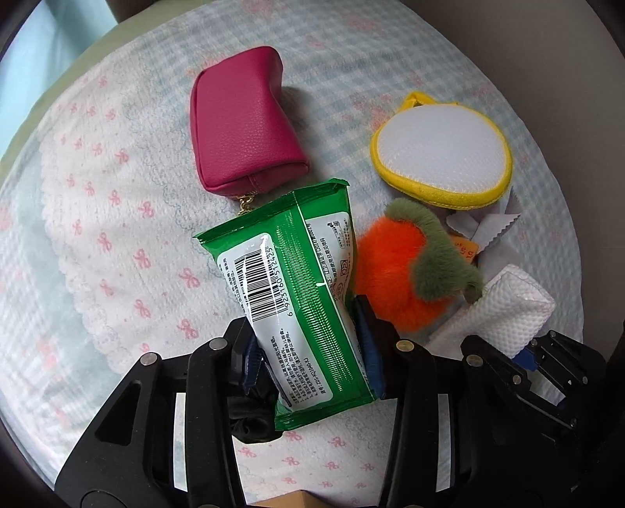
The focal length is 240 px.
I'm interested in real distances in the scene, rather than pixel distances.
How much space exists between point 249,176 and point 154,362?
3.37 inches

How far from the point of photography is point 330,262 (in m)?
0.091

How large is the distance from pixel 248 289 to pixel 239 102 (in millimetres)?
86

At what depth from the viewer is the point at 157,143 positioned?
5.13 inches

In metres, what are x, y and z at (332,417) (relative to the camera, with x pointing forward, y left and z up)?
(0.133, -0.013, -0.125)

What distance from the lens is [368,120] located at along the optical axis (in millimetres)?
148

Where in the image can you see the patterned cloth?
(97,218)

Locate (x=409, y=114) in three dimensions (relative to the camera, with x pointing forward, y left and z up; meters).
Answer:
(0.145, -0.068, 0.089)

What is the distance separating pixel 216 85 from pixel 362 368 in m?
0.149

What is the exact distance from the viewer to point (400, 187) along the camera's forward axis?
126 mm

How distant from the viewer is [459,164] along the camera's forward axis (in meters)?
0.113

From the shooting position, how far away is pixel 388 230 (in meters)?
0.119

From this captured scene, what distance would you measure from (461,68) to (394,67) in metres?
0.093

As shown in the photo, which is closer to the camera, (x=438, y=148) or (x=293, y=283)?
(x=293, y=283)

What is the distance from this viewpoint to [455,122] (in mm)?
127

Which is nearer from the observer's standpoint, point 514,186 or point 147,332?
point 147,332

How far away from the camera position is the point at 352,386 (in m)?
0.080

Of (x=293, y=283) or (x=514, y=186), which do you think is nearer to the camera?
(x=293, y=283)
